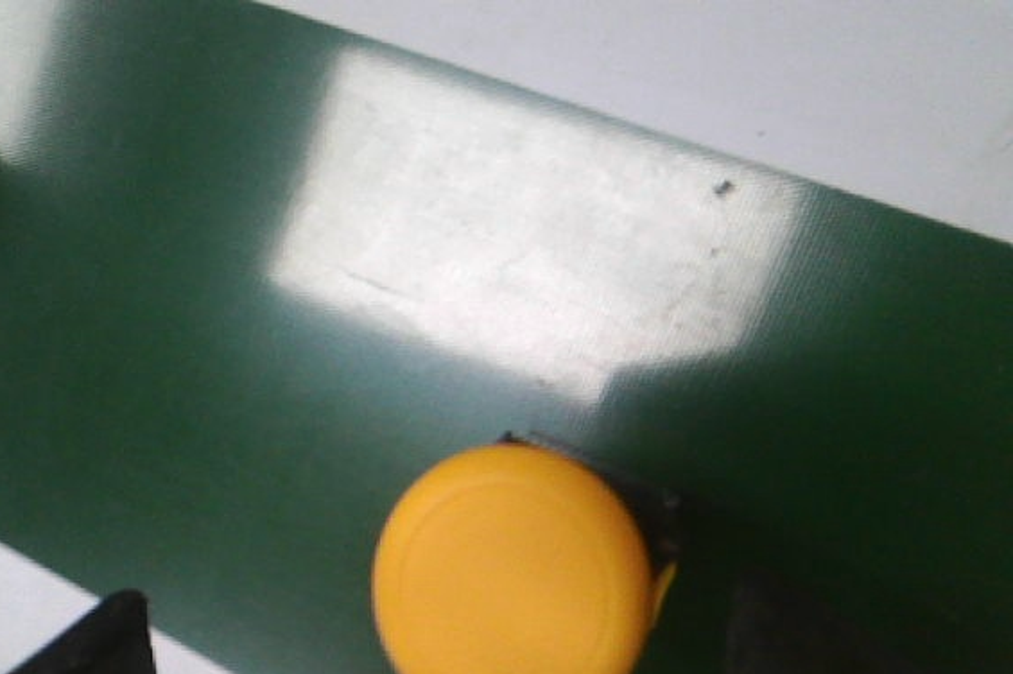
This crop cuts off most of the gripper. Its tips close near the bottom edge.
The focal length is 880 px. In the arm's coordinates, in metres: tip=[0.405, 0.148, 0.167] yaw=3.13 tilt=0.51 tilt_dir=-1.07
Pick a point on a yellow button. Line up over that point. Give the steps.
Yellow button: at (513, 587)
Spot straight below the gripper: (463, 646)
Error right in the picture ≈ 0.007 m
Error up in the picture ≈ 0.008 m
Picture right, in the arm's axes = (cos(yaw), sin(yaw)) = (cos(3.13), sin(3.13)) = (-1.000, 0.012)
Picture up, in the arm's axes = (-sin(yaw), cos(yaw)) = (-0.012, -1.000)
Move = error right × picture right + error up × picture up = 0.007 × (-1.000, 0.012) + 0.008 × (-0.012, -1.000) = (-0.007, -0.008) m
New position = tip + move = (0.405, 0.148) + (-0.007, -0.008) = (0.398, 0.140) m
Distance to move = √((-0.007)² + (-0.008)²) = 0.011 m
Lined up already (within 0.02 m)? 0.011 < 0.02, so yes
